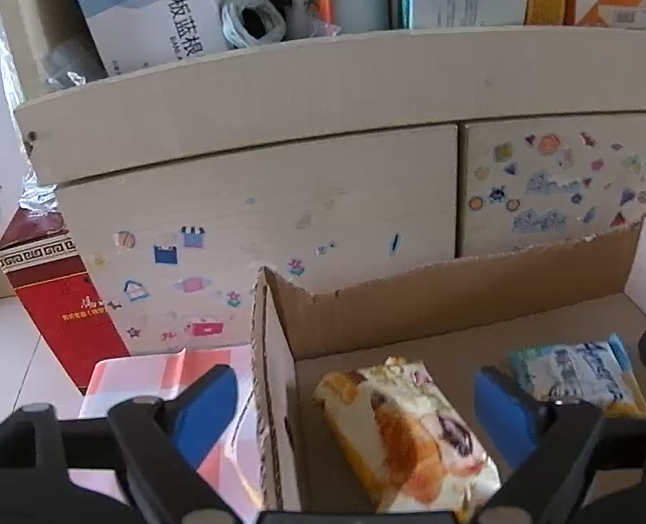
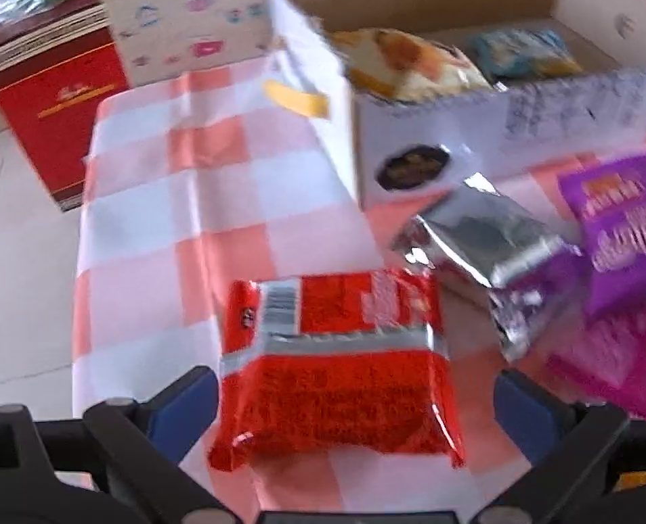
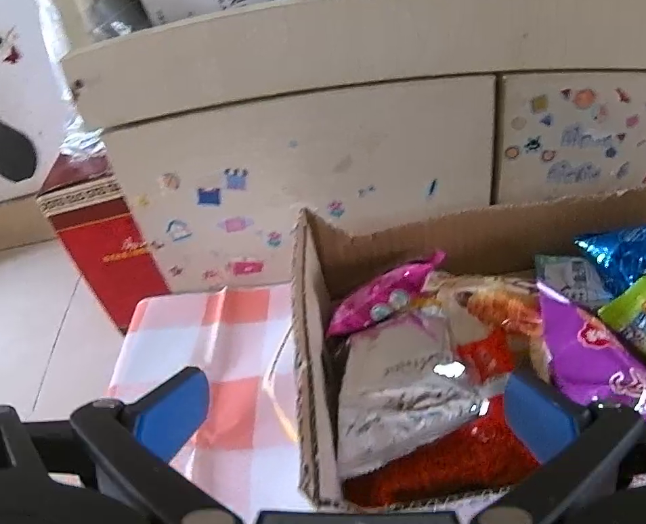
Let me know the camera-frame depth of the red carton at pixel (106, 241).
About 60.0 cm.

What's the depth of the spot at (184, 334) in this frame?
About 37.5 cm.

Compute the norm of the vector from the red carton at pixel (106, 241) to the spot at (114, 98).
About 34.7 cm.

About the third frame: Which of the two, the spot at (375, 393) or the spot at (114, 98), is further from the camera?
The spot at (114, 98).

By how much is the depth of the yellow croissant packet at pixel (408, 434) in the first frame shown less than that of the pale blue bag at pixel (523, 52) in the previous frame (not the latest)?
10.6 cm.

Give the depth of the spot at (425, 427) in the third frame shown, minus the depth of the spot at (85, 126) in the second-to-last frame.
-39.2 cm.

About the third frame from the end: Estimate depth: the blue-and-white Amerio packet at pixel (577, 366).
About 27.2 cm.

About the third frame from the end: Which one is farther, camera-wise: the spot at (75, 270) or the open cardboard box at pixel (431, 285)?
The spot at (75, 270).

